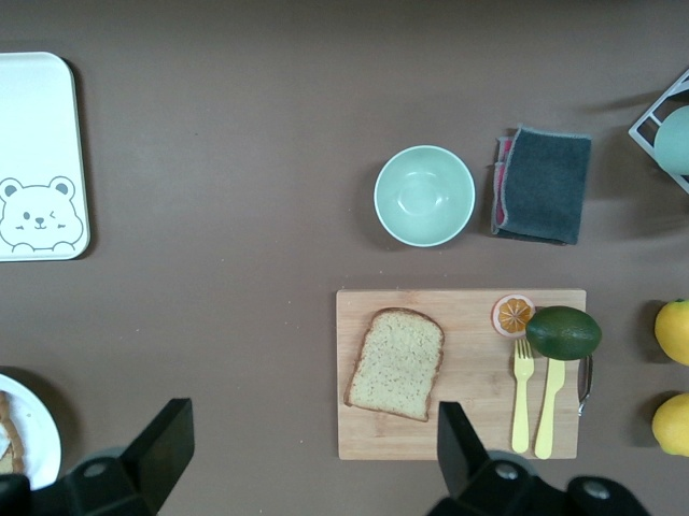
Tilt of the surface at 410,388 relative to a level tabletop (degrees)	10 degrees
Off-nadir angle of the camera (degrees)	6 degrees
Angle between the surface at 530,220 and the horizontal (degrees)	13 degrees
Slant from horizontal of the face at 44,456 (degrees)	7 degrees
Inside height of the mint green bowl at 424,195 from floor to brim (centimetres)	4.2 cm
